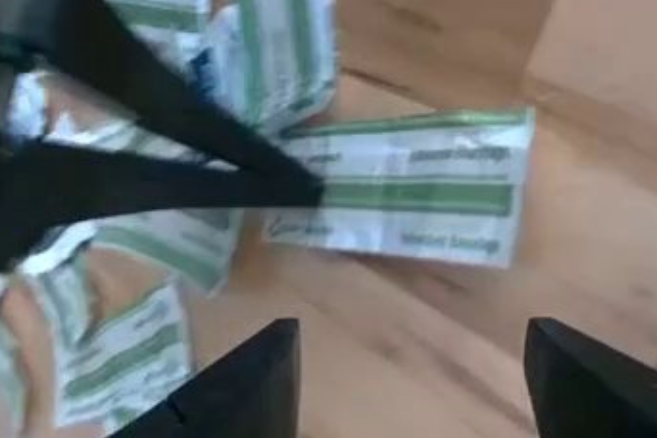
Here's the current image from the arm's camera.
From fingertips to the green-and-white strip sachet at (421, 173), what's the distance? No need to be exact. Tell me briefly.
Close to 55 millimeters.
